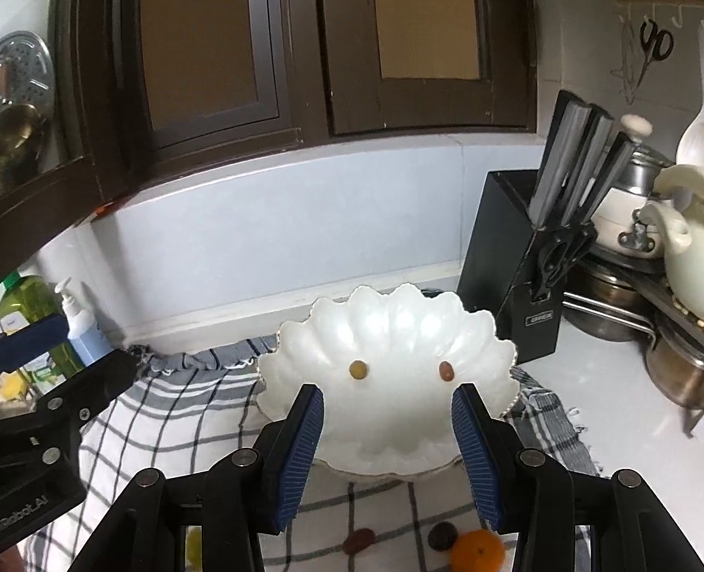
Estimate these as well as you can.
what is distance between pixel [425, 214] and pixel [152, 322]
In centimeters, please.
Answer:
46.4 cm.
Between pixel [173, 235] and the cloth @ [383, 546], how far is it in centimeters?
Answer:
45.1 cm.
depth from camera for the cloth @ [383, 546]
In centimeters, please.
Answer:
23.9 cm.
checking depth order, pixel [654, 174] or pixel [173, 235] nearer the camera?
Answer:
Pixel [654, 174].
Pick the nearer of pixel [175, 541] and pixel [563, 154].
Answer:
Pixel [175, 541].
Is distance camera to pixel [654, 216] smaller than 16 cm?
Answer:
No.
